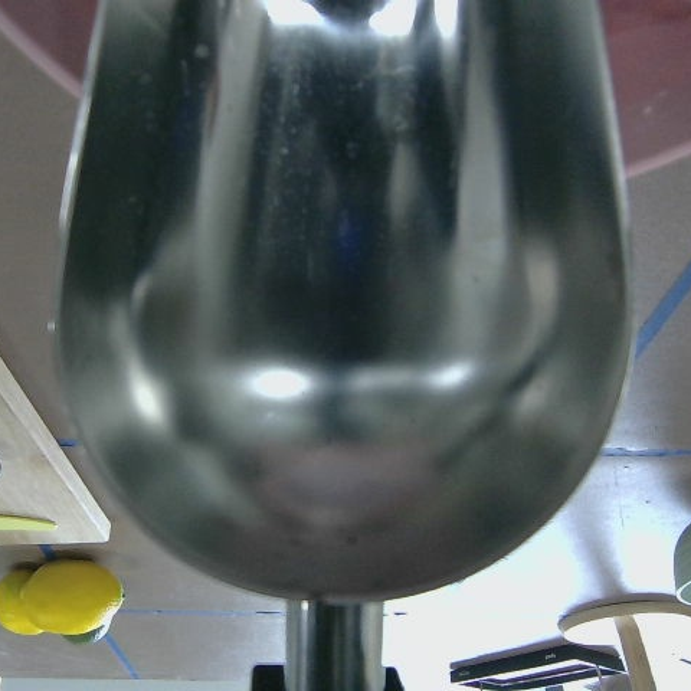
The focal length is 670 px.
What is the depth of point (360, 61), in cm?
10.5
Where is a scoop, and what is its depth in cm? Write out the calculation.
Pixel: (343, 330)
Endpoints: (62, 303), (626, 303)
Span in the image = 626 - 62 = 564 px
Real span ≈ 8.7 cm
Distance = focal length · real span / span in the image = 670 · 8.7 / 564 = 10.3 cm
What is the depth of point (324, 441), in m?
0.097
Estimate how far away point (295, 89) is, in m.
0.103
